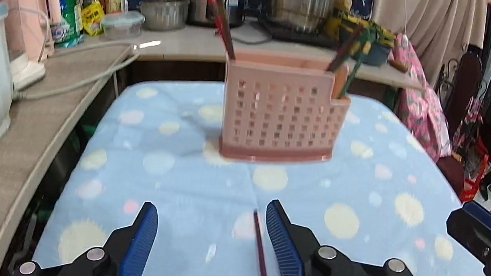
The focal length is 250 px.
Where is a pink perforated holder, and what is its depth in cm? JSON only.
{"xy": [282, 113], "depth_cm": 31.3}
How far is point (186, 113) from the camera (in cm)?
45.7
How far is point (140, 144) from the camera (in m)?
0.377
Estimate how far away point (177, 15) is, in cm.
80.2
